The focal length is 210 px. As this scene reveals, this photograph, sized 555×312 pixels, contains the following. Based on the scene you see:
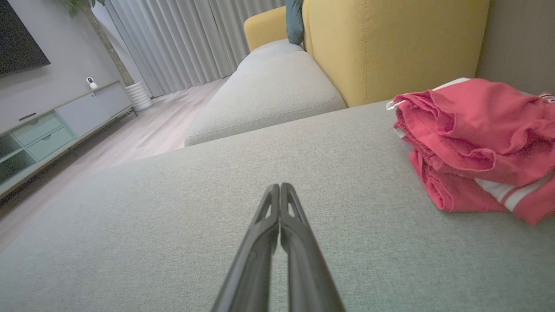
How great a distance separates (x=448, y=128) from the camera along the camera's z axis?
190 mm

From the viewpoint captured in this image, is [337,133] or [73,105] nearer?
[337,133]

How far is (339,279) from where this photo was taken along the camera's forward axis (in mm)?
188

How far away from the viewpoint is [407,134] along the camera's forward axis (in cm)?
25.0

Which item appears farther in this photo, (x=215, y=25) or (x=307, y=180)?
(x=215, y=25)

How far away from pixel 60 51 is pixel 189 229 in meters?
3.48

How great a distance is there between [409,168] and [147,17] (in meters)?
4.33

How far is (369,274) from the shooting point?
0.18 m

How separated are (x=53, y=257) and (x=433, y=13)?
2.776 feet

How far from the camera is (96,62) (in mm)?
2767

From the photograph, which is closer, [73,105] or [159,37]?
[73,105]

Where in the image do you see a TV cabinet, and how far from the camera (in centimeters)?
(47, 130), 180.4 centimeters

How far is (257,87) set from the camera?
833 mm

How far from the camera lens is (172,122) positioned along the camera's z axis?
219.6 centimetres

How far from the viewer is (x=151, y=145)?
5.813 ft

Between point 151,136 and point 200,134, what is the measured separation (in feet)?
5.23

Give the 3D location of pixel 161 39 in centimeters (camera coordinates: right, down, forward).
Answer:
(-186.7, -213.8, 333.8)

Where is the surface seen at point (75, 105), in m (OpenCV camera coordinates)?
(-2.056, -0.694, 2.084)
